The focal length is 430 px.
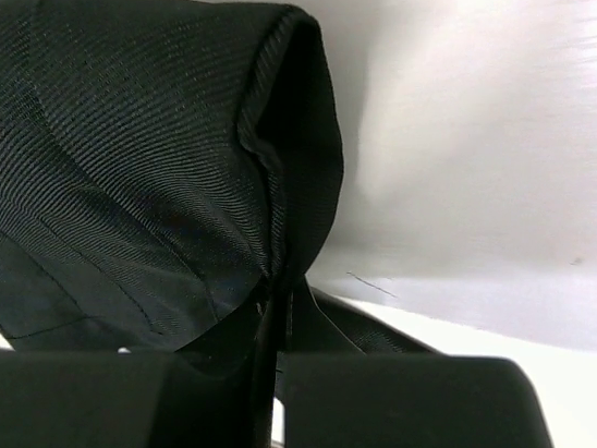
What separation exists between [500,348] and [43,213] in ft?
0.513

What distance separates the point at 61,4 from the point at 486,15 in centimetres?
9.0

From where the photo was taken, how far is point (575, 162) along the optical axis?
0.084 metres

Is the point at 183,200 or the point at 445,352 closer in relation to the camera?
the point at 183,200

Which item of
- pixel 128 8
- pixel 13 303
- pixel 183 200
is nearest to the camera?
pixel 128 8

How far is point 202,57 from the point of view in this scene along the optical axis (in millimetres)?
87

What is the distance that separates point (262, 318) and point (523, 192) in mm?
65

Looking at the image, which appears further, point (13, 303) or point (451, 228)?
point (13, 303)

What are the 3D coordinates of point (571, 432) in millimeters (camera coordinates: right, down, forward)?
(109, 83, 168)

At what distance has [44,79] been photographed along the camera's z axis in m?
0.100

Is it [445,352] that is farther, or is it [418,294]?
[445,352]

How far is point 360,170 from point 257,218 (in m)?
0.028

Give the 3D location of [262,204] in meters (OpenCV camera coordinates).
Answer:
(-0.009, -0.005, 0.104)

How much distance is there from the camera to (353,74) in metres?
0.087

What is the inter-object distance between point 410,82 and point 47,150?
9.4 cm

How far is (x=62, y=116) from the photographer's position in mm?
104

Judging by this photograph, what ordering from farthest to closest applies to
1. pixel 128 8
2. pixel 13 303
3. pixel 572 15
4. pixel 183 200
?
pixel 13 303
pixel 183 200
pixel 128 8
pixel 572 15

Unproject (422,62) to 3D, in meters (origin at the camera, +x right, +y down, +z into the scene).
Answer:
(0.023, -0.030, 0.080)

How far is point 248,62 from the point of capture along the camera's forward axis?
0.275 feet

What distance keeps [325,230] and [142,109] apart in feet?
0.182

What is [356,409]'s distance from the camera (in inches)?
1.23

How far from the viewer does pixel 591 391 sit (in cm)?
14.2

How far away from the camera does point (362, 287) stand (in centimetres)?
14.5
